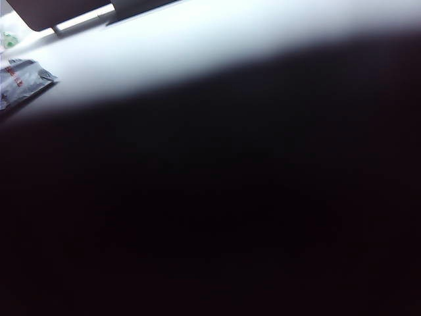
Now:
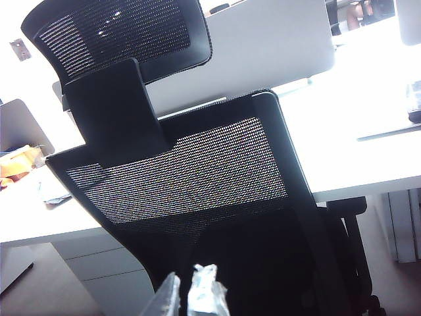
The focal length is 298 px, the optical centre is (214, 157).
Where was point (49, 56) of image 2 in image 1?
out of view
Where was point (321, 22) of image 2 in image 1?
out of view
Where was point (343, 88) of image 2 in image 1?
out of view
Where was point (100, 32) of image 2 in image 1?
out of view
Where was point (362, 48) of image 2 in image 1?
out of view
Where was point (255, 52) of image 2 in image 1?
out of view
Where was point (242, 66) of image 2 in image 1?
out of view
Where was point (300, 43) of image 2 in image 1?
out of view
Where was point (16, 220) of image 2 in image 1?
out of view
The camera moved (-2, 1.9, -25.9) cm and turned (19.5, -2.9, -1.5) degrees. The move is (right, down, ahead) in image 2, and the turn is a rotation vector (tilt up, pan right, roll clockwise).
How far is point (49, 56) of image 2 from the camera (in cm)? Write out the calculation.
In image 1: out of view, so can't triangulate
Depth ≈ 52.0 cm
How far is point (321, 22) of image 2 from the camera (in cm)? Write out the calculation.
In image 1: out of view, so can't triangulate
Depth ≈ 105.8 cm
